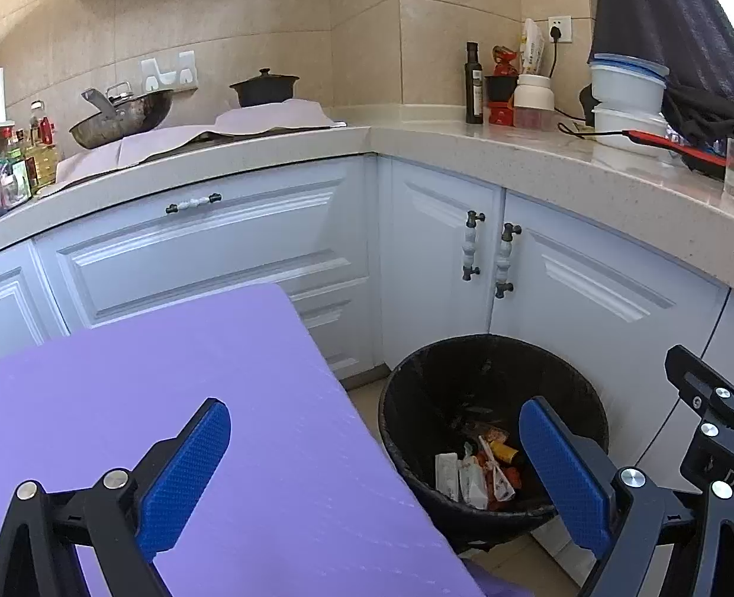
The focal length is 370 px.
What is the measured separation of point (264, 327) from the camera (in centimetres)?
40.1

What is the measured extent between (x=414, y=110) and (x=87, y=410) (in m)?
0.91

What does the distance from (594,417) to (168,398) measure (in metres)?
0.47

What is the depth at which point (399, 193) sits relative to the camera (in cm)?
76.0

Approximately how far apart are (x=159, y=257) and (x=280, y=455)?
0.61m

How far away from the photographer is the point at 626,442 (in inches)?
14.44

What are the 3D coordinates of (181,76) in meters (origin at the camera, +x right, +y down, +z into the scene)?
(-0.595, -0.707, 0.896)

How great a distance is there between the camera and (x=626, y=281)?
1.117 ft

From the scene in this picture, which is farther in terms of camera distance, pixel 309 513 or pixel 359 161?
pixel 359 161

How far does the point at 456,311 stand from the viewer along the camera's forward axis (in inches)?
26.82

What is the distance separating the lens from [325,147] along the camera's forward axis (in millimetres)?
726

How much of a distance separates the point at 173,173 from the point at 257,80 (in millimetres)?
406

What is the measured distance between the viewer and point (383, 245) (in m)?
0.89

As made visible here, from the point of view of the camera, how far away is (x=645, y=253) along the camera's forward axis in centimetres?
30.6

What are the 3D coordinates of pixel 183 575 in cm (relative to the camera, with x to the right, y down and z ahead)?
(-11.7, 17.3, 15.8)

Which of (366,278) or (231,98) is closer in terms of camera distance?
(366,278)

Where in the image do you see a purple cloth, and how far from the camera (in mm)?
[137, 393], 307 mm

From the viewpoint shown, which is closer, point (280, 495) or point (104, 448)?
point (280, 495)
